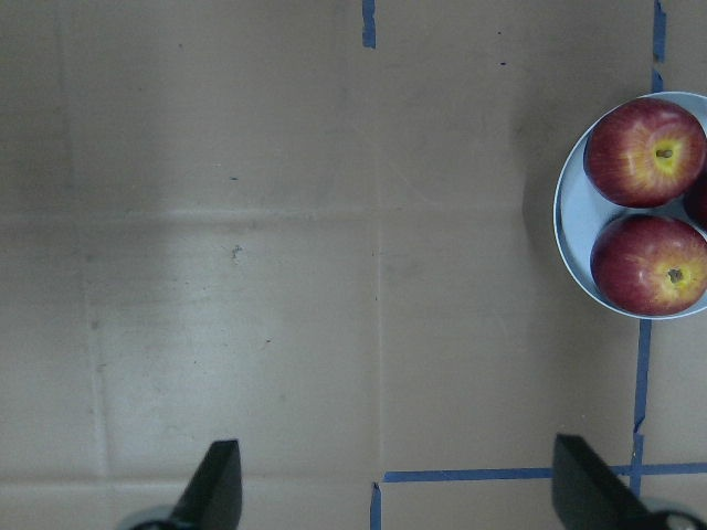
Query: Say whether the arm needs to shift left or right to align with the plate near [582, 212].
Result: right
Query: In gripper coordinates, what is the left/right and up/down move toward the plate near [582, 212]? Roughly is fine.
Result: right: 7 in / up: 3 in
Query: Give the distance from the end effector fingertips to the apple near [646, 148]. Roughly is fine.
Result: 12 in
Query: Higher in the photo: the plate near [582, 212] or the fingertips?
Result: the plate near [582, 212]
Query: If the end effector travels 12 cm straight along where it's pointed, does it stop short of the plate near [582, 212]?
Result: yep
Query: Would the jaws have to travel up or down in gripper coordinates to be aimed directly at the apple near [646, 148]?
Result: up
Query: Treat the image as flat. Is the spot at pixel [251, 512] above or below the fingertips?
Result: below
